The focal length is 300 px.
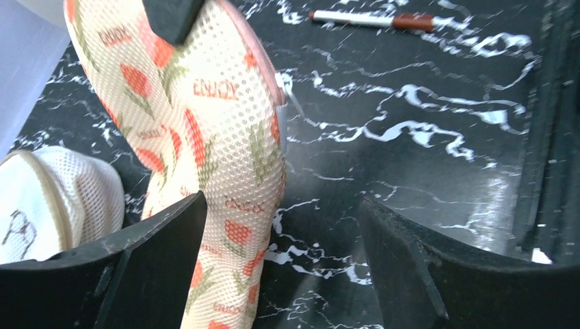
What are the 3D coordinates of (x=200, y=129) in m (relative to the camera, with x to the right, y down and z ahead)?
(-0.037, -0.017, 0.131)

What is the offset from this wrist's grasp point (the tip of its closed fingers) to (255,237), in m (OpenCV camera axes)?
(-0.014, 0.018, 0.008)

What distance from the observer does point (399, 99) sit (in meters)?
0.294

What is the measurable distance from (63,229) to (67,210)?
0.018 metres

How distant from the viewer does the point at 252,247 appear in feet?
0.535

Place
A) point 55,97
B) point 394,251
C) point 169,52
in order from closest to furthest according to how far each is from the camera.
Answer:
point 394,251 → point 169,52 → point 55,97

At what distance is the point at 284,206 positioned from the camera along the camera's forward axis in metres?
0.300

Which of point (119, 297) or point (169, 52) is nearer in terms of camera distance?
point (119, 297)

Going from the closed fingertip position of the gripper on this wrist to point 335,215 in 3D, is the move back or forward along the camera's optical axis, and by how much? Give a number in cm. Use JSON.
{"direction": "forward", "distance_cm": 13.0}

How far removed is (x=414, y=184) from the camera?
0.867 ft

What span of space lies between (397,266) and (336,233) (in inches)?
7.04

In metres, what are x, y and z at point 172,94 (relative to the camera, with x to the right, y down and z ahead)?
(-0.051, -0.033, 0.134)

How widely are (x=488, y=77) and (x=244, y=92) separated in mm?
263

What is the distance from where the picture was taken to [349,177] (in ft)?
0.940

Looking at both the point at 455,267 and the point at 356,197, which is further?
the point at 356,197

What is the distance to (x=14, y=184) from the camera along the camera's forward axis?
1.067 feet

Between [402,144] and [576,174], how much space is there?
0.130 m

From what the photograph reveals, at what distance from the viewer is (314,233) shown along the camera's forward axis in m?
0.281

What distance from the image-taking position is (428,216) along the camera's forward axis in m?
0.253

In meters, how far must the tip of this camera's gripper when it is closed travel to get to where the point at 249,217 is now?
0.017

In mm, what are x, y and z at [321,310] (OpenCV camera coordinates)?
(32, 125, 257)

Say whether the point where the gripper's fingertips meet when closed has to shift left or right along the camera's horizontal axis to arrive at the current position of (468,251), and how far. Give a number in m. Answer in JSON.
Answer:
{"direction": "right", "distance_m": 0.052}

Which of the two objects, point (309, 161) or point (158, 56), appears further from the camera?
point (309, 161)

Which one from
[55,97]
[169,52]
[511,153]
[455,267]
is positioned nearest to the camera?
[455,267]

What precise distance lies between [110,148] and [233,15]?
375 millimetres

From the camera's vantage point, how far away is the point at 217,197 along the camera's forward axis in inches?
5.66

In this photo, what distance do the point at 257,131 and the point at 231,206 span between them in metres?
0.043
